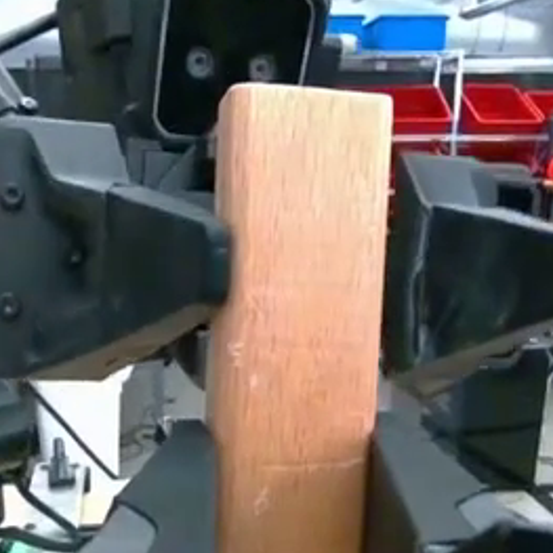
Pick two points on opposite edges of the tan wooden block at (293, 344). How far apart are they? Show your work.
True span ≈ 2.4 cm
Opposite edges: (210, 341), (378, 348)
Span in the image = √((378 − 210)² + (348 − 341)²) = 168 px
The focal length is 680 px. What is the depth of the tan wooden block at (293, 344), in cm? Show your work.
Distance from the camera = focal length × true span / span in the image = 680 × 2.4 / 168 = 9.7 cm
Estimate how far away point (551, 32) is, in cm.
452.5
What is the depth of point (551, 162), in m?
3.745
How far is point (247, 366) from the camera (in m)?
0.096
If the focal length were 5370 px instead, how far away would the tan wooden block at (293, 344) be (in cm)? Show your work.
Distance from the camera = focal length × true span / span in the image = 5370 × 2.4 / 168 = 76.7 cm
